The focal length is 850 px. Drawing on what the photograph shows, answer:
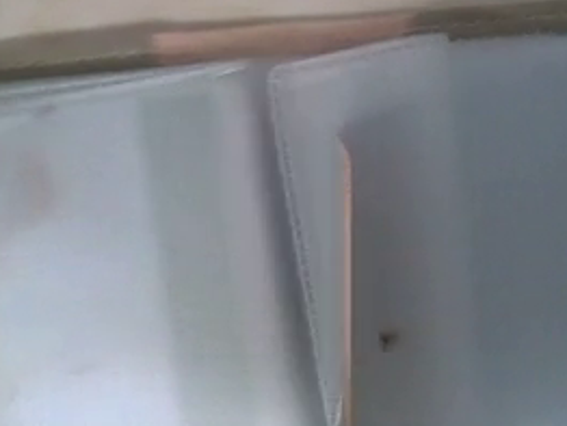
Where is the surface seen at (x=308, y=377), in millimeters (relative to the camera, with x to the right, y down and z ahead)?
(4, 27, 140)

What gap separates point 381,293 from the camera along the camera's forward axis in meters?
0.14

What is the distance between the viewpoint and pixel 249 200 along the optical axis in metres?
0.14

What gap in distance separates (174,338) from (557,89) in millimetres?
77

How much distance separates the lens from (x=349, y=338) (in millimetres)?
134

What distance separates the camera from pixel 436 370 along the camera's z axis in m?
0.14

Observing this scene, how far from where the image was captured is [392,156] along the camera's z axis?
135 millimetres

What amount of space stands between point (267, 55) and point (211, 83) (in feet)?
0.04

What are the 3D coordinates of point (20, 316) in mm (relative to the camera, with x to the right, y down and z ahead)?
(-47, 19, 156)

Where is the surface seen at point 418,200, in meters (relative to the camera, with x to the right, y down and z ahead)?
(0.022, -0.002, 0.136)

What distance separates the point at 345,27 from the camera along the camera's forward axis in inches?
5.57

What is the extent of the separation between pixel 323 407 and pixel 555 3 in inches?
3.00

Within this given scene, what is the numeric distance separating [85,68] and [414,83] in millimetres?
57

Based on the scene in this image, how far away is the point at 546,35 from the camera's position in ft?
0.45

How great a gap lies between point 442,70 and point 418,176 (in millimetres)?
18

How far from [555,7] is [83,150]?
3.27 inches

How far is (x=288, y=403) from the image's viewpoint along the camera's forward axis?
0.465ft

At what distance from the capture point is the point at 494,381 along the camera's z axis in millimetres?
139
